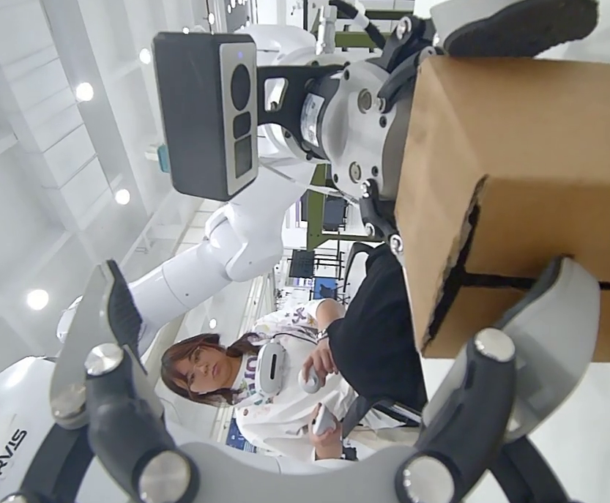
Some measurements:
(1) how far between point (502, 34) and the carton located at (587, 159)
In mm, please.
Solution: ~63 mm
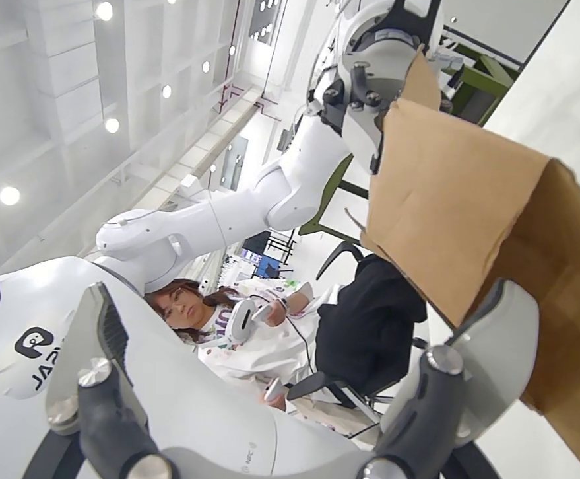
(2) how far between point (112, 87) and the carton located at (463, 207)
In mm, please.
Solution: ~5671 mm
